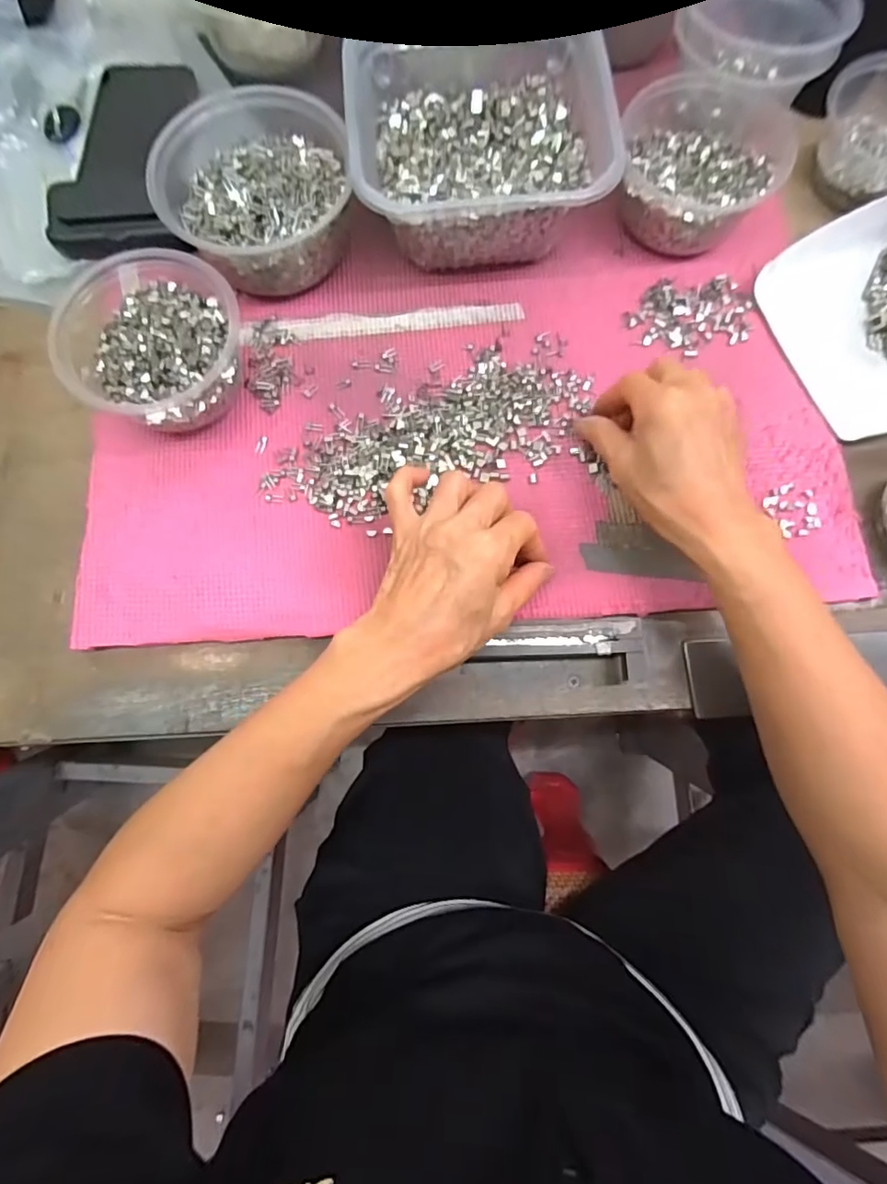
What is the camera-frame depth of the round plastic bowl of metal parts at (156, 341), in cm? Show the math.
Edges: (48, 344), (241, 344)
Real span parallel to the image plane ≈ 13.1 cm
Span in pixels = 241 - 48 = 193 px
Focal length ≈ 550 px
Distance from the camera = focal length * real span / span in pixels = 550 * 13.1 / 193 = 37.3 cm
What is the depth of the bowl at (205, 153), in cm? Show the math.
Edges: (253, 86), (254, 297)
Real span parallel to the image plane ≈ 15.1 cm
Span in pixels = sqrt((254 - 253)^2 + (297 - 86)^2) = 211 px
Distance from the camera = focal length * real span / span in pixels = 550 * 15.1 / 211 = 39.4 cm
